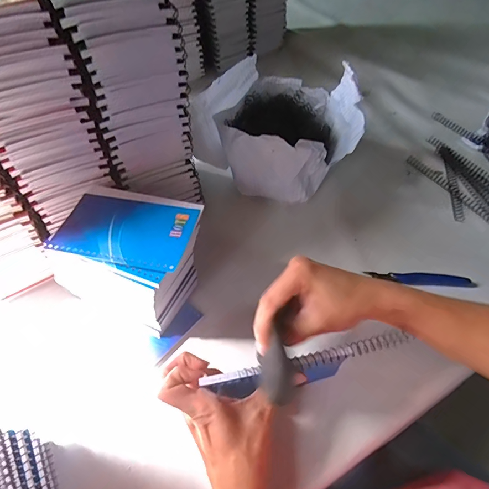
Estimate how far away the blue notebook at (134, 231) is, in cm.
34.6
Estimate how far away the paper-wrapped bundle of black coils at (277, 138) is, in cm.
53.0
